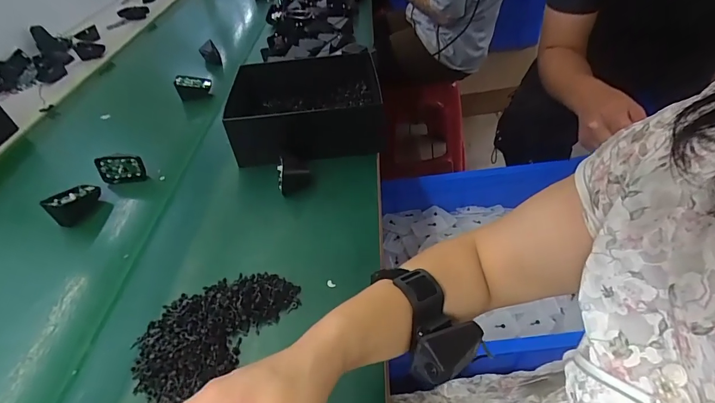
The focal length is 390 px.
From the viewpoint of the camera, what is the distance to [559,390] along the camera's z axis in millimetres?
345

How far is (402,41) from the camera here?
1184mm

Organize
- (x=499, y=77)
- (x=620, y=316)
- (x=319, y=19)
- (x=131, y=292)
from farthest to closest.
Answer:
(x=499, y=77), (x=319, y=19), (x=131, y=292), (x=620, y=316)

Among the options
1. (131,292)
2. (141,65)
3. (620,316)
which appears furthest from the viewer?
(141,65)

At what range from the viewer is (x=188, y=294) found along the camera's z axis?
0.434m

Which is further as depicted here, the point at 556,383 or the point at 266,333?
the point at 266,333

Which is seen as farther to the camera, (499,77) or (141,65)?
(499,77)

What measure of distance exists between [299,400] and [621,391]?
0.184m

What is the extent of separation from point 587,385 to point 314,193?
15.22 inches

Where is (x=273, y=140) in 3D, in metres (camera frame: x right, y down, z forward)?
(-0.124, -0.090, 0.582)

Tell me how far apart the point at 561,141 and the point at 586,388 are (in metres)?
0.792

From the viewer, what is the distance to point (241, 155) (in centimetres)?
58.7

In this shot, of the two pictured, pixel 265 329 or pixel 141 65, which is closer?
pixel 265 329

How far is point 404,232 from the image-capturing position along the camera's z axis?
0.792m

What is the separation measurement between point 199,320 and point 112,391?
0.307ft

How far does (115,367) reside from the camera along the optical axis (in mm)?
379

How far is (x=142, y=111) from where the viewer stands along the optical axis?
1.084 m

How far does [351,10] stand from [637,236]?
0.937 meters

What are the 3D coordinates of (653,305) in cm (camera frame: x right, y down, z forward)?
(16.8, 5.9, 22.2)

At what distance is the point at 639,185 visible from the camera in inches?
8.66

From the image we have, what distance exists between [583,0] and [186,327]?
2.521 ft

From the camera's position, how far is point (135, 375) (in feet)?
1.209

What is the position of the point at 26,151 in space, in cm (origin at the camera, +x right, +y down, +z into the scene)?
(-62.6, -9.4, 73.9)
